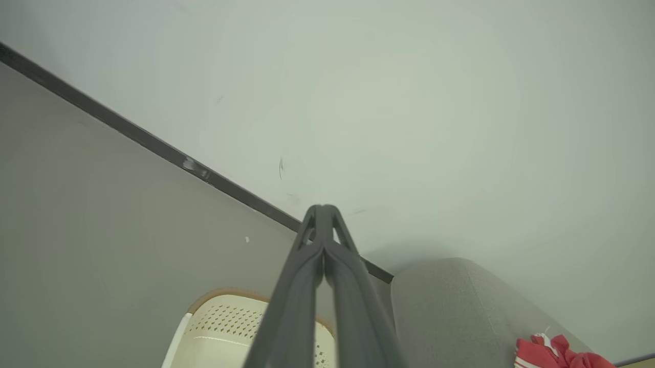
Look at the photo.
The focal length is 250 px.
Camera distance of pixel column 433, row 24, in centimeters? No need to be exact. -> 43 centimeters.
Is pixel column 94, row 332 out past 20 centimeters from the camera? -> Yes.
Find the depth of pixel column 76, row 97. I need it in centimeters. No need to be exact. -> 53 centimeters.
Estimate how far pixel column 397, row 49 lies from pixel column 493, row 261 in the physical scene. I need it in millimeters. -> 733 millimeters.
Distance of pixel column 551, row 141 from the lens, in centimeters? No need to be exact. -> 54 centimeters.
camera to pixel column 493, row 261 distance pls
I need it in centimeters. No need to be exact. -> 79 centimeters.
